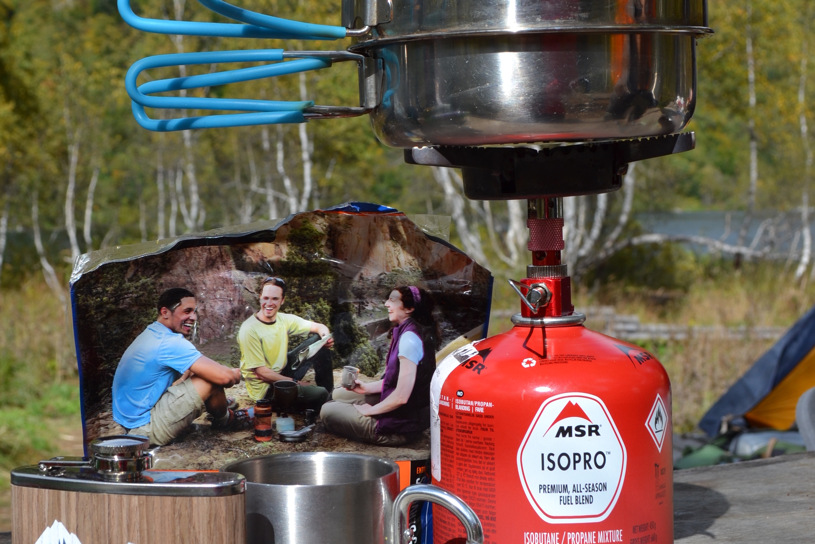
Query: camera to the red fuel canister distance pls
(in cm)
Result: About 67.9 centimeters.
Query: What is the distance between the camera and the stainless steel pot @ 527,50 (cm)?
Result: About 63.9 centimeters.
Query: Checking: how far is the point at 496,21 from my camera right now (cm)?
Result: About 63.8 centimeters.
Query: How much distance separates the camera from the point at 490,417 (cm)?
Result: About 68.7 centimeters.
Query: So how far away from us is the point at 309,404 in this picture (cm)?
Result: About 78.5 centimeters.
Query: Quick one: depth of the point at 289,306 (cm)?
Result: About 78.8 centimeters.
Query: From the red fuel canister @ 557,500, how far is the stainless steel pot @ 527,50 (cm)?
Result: About 19.8 centimeters.
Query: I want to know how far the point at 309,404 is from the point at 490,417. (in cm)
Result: About 12.8 centimeters.
